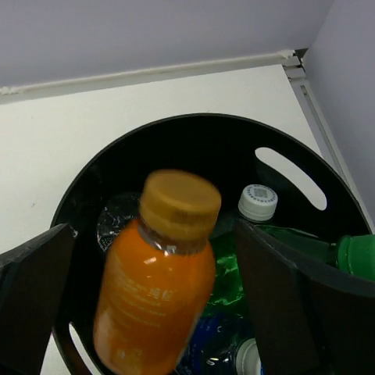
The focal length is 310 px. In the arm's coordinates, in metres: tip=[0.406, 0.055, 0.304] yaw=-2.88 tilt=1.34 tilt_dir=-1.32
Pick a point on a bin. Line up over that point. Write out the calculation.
Bin: at (185, 125)
Where the gripper would land: (158, 300)
Offset right in the picture ≈ 0.022 m
Offset up in the picture ≈ 0.087 m
Picture right, in the arm's axes = (cos(yaw), sin(yaw)) = (cos(-2.88), sin(-2.88)) = (-0.966, -0.259)
Picture up, in the arm's axes = (-sin(yaw), cos(yaw)) = (0.259, -0.966)
Move = offset right * picture right + offset up * picture up = 0.022 * (-0.966, -0.259) + 0.087 * (0.259, -0.966) = (0.001, -0.090) m
New position = tip + move = (0.406, 0.055) + (0.001, -0.090) = (0.407, -0.035) m
Distance to move = sqrt(0.001^2 + (-0.090)^2) = 0.090 m
Lined up already (within 0.02 m)? 0.090 >= 0.02, so no
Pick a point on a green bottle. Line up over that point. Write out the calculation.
Green bottle: at (362, 259)
Where the gripper would land: (158, 300)
Offset right in the picture ≈ 0.121 m
Offset up in the picture ≈ -0.007 m, after correcting for the viewing angle (in raw pixels, the point is above the landing spot)
Picture right, in the arm's axes = (cos(yaw), sin(yaw)) = (cos(-2.88), sin(-2.88)) = (-0.966, -0.259)
Picture up, in the arm's axes = (-sin(yaw), cos(yaw)) = (0.259, -0.966)
Move = offset right * picture right + offset up * picture up = 0.121 * (-0.966, -0.259) + (-0.007) * (0.259, -0.966) = (-0.119, -0.025) m
New position = tip + move = (0.406, 0.055) + (-0.119, -0.025) = (0.287, 0.030) m
Distance to move = sqrt((-0.119)^2 + (-0.025)^2) = 0.122 m
Lined up already (within 0.02 m)? 0.122 >= 0.02, so no
